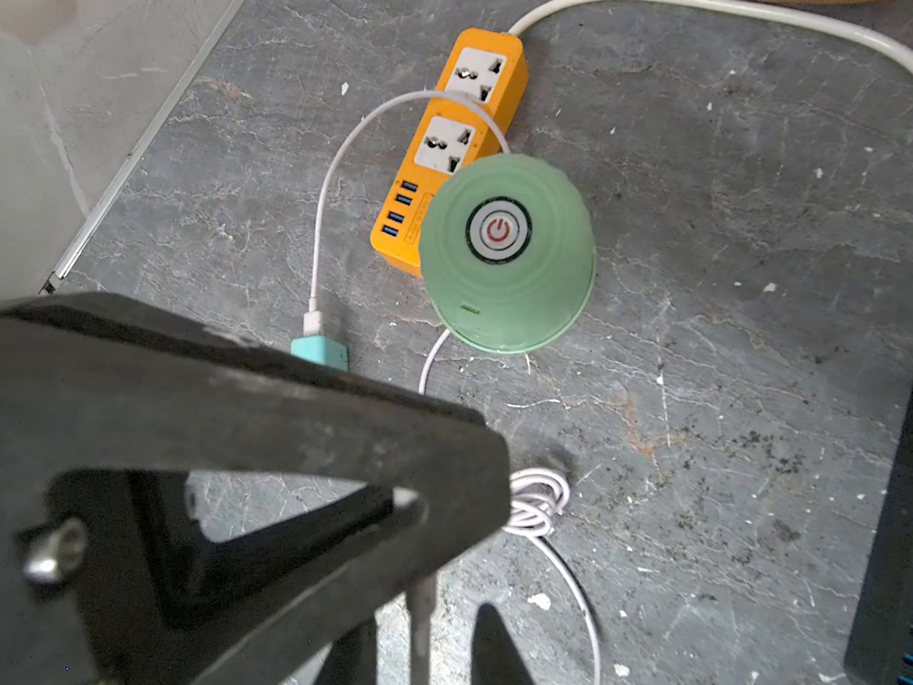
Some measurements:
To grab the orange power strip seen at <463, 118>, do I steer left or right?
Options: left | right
right

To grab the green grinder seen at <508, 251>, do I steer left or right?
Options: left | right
right

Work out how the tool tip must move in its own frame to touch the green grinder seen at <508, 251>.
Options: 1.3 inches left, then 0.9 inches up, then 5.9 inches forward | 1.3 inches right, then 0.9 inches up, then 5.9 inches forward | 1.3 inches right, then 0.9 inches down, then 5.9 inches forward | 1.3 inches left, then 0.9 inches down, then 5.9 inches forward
1.3 inches right, then 0.9 inches up, then 5.9 inches forward

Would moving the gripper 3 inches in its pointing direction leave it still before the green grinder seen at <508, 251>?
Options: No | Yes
Yes

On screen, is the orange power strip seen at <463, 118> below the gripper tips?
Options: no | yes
no

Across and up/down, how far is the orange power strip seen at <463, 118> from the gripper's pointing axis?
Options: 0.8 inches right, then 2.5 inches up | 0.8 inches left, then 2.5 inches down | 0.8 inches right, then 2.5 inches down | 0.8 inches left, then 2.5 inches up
0.8 inches right, then 2.5 inches up

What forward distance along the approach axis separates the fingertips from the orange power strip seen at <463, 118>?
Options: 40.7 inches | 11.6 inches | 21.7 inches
11.6 inches

